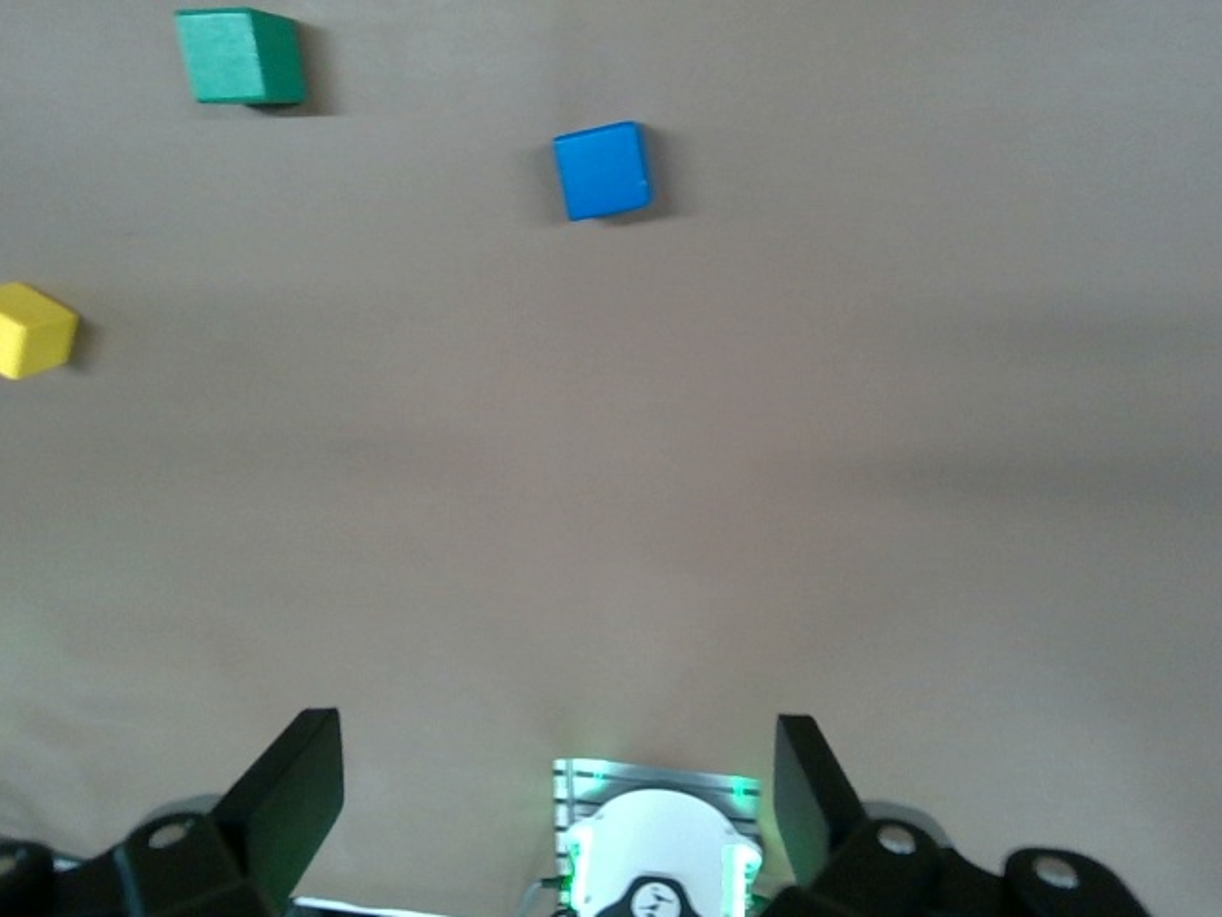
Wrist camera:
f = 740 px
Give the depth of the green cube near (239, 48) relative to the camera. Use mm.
441 millimeters

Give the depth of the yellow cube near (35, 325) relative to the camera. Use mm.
544 millimeters

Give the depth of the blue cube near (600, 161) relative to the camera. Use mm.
443 millimeters

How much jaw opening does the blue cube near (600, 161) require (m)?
0.054 meters

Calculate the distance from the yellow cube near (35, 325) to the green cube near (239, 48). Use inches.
10.7 inches

